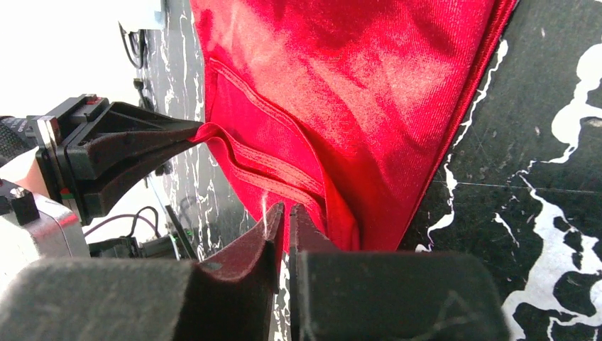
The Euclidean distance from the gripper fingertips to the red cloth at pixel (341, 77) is 6.7cm.
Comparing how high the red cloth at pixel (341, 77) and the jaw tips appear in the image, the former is higher.
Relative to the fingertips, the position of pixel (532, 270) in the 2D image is lower.
